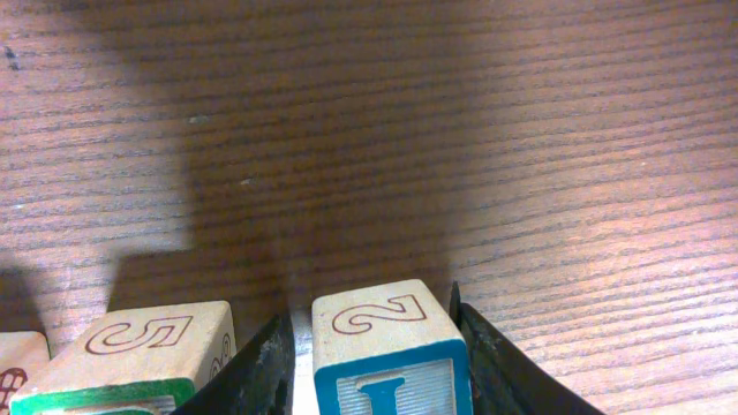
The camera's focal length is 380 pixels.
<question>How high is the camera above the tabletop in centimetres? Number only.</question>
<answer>9.2</answer>
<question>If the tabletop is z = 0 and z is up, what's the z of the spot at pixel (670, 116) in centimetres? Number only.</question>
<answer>0.0</answer>
